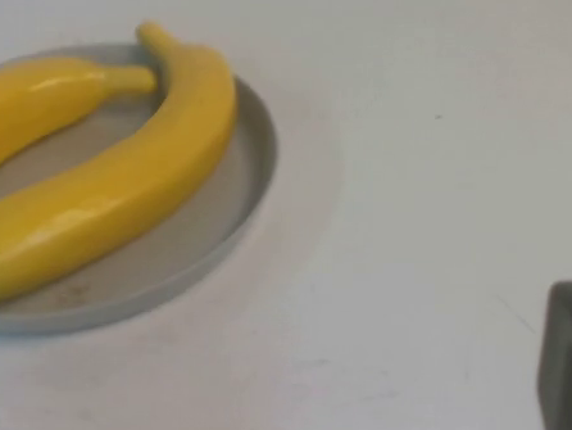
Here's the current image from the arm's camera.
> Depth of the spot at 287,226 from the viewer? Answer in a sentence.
Seen from the camera, the spot at 287,226 lies at a depth of 0.362 metres.
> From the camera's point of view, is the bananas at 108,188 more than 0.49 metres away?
no
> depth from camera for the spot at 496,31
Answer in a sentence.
The camera sees the spot at 496,31 at a depth of 0.481 metres.
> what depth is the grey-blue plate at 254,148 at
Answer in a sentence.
The camera is separated from the grey-blue plate at 254,148 by 0.388 metres.
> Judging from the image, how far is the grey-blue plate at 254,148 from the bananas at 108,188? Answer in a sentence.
In the real scene, the grey-blue plate at 254,148 and the bananas at 108,188 are separated by 0.089 metres, point to point.
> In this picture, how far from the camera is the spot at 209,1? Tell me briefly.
The spot at 209,1 sits 0.489 metres from the camera.
